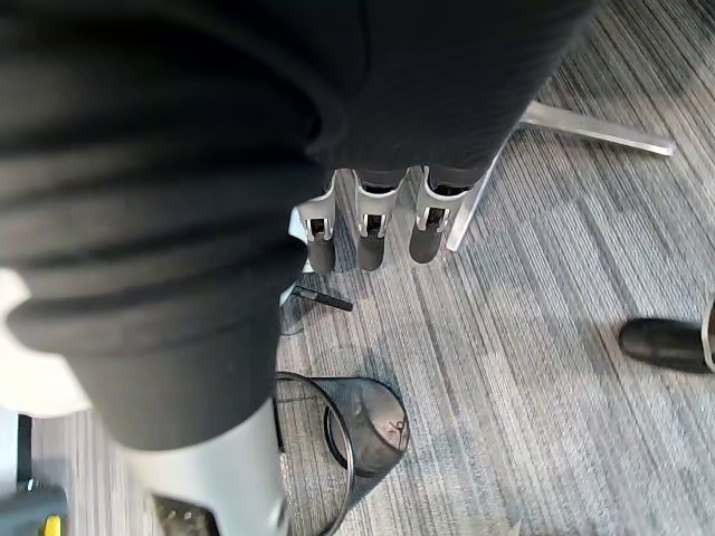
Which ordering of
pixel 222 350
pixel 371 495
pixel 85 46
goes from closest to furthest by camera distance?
pixel 85 46, pixel 222 350, pixel 371 495

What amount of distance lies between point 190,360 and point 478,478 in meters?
0.62

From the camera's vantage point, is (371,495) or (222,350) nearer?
(222,350)

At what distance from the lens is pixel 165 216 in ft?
0.15

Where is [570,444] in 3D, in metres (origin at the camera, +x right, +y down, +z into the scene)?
(0.328, 0.243, 0.500)

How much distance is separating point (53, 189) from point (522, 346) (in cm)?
60.6

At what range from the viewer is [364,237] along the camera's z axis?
0.16 metres

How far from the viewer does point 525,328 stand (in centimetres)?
54.7

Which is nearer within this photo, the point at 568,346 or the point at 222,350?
the point at 222,350

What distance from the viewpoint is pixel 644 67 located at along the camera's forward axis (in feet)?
1.71

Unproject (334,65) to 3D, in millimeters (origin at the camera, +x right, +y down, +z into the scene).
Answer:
(-2, -32, 50)

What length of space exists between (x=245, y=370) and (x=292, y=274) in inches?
0.78

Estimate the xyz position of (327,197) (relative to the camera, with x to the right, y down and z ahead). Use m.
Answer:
(-0.008, -0.033, 0.130)

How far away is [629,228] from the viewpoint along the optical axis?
1.665ft

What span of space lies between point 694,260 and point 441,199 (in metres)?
0.57

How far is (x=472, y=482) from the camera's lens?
21.64 inches

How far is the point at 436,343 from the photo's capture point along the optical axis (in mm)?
607

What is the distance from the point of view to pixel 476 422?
559mm

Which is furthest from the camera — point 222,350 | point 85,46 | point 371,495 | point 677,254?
point 371,495

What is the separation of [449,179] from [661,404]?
1.891 ft

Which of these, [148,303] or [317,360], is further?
[317,360]

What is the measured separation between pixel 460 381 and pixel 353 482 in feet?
0.81

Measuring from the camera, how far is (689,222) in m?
0.48
